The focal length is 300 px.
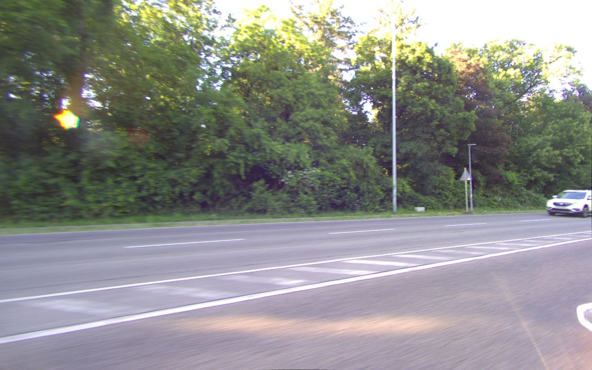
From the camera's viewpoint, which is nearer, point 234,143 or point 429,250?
point 429,250

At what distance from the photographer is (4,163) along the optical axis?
40.1 ft

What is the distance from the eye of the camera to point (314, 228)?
10.8m

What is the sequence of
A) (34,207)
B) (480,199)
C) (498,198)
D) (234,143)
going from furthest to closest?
(498,198)
(480,199)
(234,143)
(34,207)

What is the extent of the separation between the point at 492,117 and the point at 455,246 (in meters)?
28.7

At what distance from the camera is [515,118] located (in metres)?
38.4

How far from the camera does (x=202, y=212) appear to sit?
16.3m

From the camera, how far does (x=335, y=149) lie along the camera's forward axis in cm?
2151

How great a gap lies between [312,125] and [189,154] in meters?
8.14

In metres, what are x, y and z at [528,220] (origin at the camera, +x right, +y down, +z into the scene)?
(10.96, 1.53, 14.43)

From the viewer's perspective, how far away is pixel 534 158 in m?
30.8

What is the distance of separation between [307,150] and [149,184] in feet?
33.1

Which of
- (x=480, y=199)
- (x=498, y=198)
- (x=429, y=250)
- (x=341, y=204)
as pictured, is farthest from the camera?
(x=498, y=198)

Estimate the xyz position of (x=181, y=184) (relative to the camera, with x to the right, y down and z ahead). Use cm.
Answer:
(-609, -15, 1582)

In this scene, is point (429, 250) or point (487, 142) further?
point (487, 142)

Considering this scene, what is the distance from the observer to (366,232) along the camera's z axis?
9.90 meters

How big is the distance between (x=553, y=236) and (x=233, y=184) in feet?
48.2

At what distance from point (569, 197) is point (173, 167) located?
24364mm

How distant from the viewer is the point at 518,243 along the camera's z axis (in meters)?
8.45

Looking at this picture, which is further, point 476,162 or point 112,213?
point 476,162

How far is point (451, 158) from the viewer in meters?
30.6

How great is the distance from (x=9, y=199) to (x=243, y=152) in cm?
993

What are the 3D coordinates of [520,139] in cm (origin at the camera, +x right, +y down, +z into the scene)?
(2495, -519, 3401)
